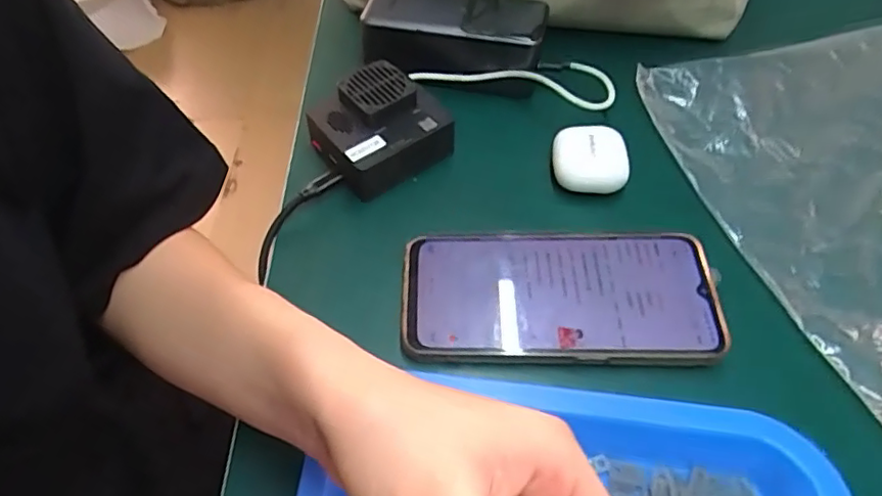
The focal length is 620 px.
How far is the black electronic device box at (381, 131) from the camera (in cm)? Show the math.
Edges: (339, 82), (422, 171)
Actual span across the line of sight ≈ 8.0 cm
Span in the image = √((422 - 339)² + (171 - 82)²) = 122 px
Distance from the camera = focal length × actual span / span in the image = 620 × 8.0 / 122 = 40.7 cm
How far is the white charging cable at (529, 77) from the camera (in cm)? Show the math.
Edges: (412, 72), (612, 106)
Actual span across the line of sight ≈ 14.2 cm
Span in the image = √((612 - 412)² + (106 - 72)²) = 203 px
Distance from the camera = focal length × actual span / span in the image = 620 × 14.2 / 203 = 43.4 cm
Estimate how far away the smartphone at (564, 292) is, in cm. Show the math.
Edges: (402, 298), (718, 298)
Actual span across the line of sight ≈ 17.4 cm
Span in the image = 718 - 402 = 316 px
Distance from the camera = focal length × actual span / span in the image = 620 × 17.4 / 316 = 34.1 cm
